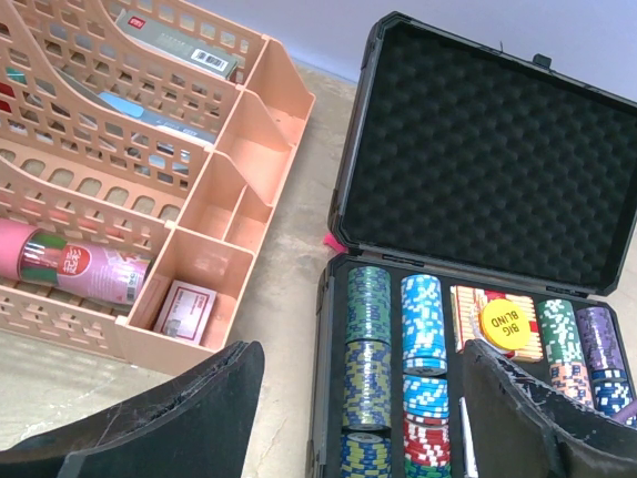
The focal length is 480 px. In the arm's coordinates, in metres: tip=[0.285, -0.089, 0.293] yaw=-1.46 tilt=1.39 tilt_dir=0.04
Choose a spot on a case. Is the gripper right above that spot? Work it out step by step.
Case: at (497, 155)
Spot straight below the gripper: (243, 475)
Offset right in the image ≈ 0.192 m
Offset up in the image ≈ 0.295 m
Image right, in the arm's axes = (cos(yaw), sin(yaw)) = (cos(-1.46), sin(-1.46)) = (0.111, -0.994)
Image up, in the arm's axes = (-sin(yaw), cos(yaw)) = (0.994, 0.111)
Move = offset right · image right + offset up · image up = 0.192 · (0.111, -0.994) + 0.295 · (0.994, 0.111) = (0.315, -0.158) m
Target = tip + move = (0.285, -0.089) + (0.315, -0.158) = (0.600, -0.247) m
Length of the move = √(0.315² + (-0.158)²) = 0.352 m
Lined up (within 0.02 m)? 0.352 ≥ 0.02, so no
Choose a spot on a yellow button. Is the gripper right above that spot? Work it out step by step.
Yellow button: at (504, 322)
Spot straight below the gripper: (243, 475)
Offset right in the image ≈ 0.204 m
Offset up in the image ≈ 0.131 m
Image right, in the arm's axes = (cos(yaw), sin(yaw)) = (cos(-1.46), sin(-1.46)) = (0.111, -0.994)
Image up, in the arm's axes = (-sin(yaw), cos(yaw)) = (0.994, 0.111)
Move = offset right · image right + offset up · image up = 0.204 · (0.111, -0.994) + 0.131 · (0.994, 0.111) = (0.153, -0.188) m
Target = tip + move = (0.285, -0.089) + (0.153, -0.188) = (0.438, -0.277) m
Length of the move = √(0.153² + (-0.188)²) = 0.242 m
Lined up (within 0.02 m)? 0.242 ≥ 0.02, so no
